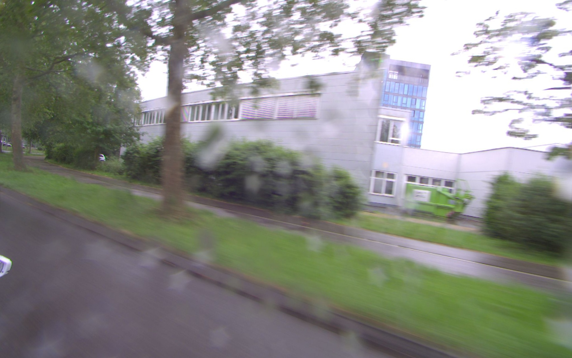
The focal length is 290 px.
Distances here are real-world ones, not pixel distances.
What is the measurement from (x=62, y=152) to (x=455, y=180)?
46.2 m

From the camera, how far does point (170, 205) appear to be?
8236 millimetres

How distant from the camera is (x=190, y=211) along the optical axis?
842cm

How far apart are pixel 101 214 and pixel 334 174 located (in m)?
9.86

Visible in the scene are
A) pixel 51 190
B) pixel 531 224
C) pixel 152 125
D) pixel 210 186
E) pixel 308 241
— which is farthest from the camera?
pixel 152 125

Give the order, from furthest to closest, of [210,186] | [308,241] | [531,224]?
[210,186] → [531,224] → [308,241]

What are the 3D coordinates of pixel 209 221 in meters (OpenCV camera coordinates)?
(-2.19, 0.93, 8.28)

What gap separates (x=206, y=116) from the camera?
103 feet

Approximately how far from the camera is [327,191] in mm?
13025

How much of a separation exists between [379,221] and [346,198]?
1.80m

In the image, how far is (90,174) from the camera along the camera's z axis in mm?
26691

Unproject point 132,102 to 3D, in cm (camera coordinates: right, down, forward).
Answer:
(-1588, -829, 3010)

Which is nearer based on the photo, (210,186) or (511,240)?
(511,240)

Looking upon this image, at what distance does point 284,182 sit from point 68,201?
8.27 m

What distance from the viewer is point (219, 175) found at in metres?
16.8

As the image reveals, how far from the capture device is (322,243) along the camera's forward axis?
727 centimetres

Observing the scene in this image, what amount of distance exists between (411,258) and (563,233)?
536cm

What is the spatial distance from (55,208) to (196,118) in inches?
1032

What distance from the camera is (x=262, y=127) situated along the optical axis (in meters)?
26.3

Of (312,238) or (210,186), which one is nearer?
(312,238)

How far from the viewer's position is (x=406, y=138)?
91.7 feet

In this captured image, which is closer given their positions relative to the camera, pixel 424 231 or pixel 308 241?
pixel 308 241

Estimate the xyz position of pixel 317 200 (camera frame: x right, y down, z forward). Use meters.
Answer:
(1.33, 0.58, 13.07)
